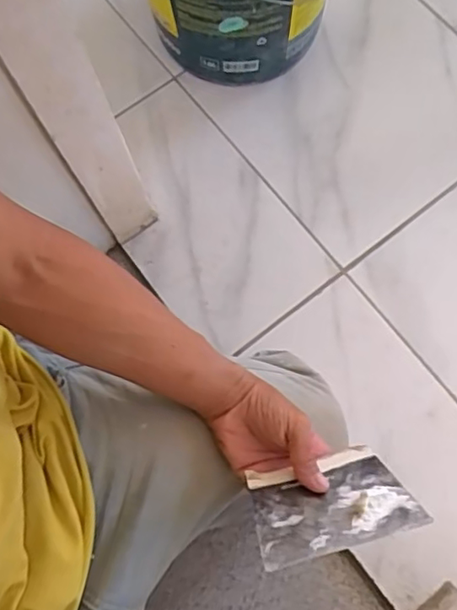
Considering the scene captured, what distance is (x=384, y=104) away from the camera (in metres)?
0.887

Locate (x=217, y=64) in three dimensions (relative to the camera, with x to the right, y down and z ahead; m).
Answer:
(-0.016, -0.351, 0.831)

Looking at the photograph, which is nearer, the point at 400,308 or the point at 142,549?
the point at 142,549

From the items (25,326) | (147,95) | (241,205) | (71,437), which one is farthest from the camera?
(147,95)

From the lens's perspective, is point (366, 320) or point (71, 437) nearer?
point (71, 437)

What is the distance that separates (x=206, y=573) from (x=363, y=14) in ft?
2.754

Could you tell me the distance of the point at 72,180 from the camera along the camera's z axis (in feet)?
2.052

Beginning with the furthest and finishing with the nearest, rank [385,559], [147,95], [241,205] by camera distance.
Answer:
[147,95] → [241,205] → [385,559]

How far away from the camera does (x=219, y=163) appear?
852 millimetres

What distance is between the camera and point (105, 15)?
0.956 m

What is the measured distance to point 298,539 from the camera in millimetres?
503

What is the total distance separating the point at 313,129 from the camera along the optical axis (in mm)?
885

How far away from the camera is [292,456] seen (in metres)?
0.549

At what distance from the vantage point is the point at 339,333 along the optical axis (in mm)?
813

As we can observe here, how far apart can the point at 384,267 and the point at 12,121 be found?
52.6 centimetres

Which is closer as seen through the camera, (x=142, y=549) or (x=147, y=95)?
(x=142, y=549)

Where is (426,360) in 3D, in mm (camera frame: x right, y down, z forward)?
(262, 71, 789)

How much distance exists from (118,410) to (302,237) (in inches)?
15.57

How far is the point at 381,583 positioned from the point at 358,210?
47.7 centimetres

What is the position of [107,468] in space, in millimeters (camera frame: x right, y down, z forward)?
(-109, 146, 555)

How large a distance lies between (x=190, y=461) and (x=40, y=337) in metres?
0.203

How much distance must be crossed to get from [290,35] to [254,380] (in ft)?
1.651

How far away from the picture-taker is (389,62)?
89.8cm
